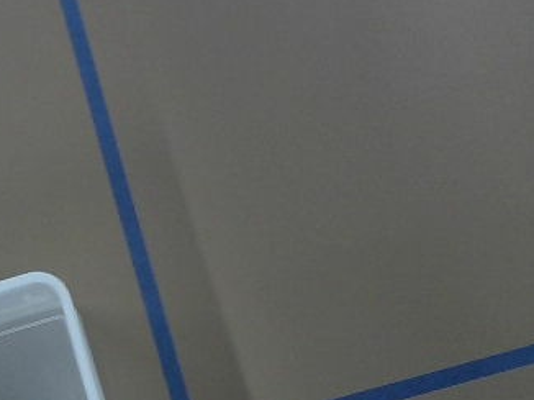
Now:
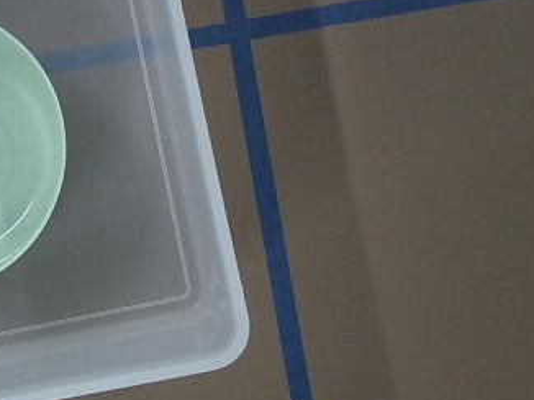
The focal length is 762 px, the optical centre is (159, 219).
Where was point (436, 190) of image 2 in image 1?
out of view
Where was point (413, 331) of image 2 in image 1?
out of view
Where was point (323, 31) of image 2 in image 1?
out of view
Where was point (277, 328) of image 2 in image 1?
out of view
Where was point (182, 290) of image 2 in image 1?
out of view
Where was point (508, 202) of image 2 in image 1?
out of view
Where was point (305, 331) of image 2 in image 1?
out of view
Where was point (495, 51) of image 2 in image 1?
out of view
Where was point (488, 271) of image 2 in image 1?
out of view
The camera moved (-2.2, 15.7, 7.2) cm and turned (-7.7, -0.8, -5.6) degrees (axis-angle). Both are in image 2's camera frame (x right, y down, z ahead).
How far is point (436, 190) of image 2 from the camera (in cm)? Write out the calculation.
Match in image 1: out of view, so can't triangulate
Depth ≈ 35.3 cm
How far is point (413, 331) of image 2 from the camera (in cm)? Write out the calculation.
Match in image 1: out of view, so can't triangulate
Depth ≈ 35.2 cm
